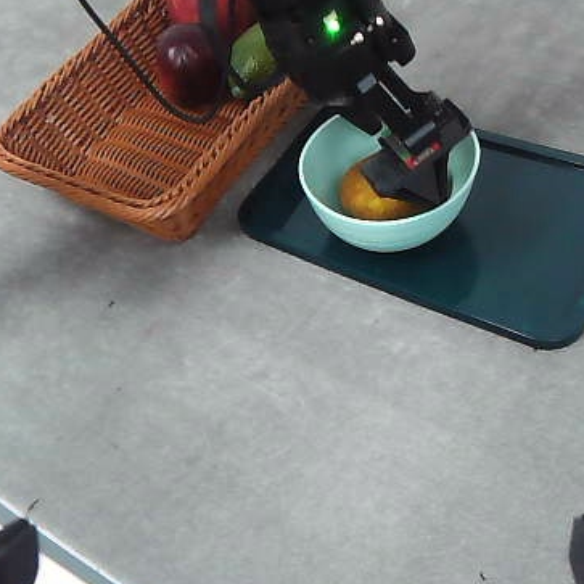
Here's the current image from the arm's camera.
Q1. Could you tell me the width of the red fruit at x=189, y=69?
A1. About 50 mm

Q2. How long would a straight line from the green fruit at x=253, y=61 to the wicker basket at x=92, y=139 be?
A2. About 154 mm

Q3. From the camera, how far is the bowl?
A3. About 518 mm

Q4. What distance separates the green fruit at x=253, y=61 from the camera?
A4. About 575 mm

